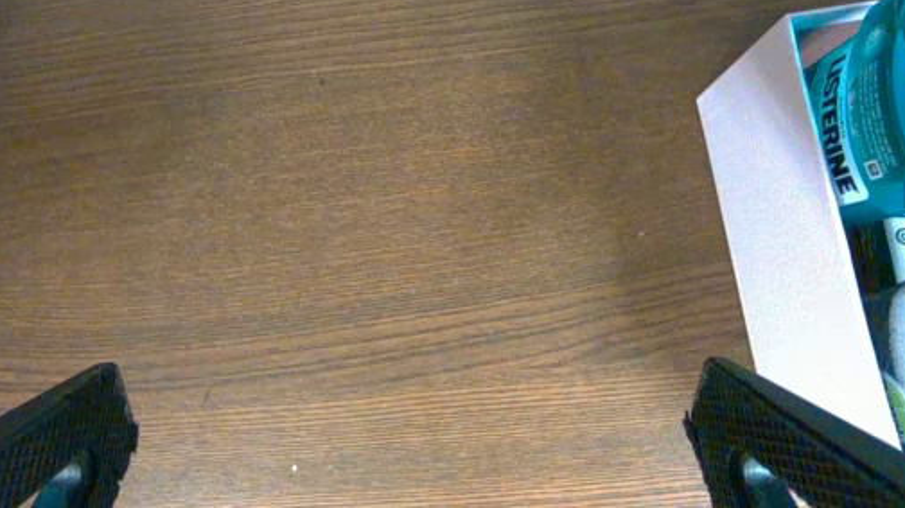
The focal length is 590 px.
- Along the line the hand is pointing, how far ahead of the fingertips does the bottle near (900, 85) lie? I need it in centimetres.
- Still 10.5 centimetres.
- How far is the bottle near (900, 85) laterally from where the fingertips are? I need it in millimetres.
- 152 millimetres to the right, approximately.
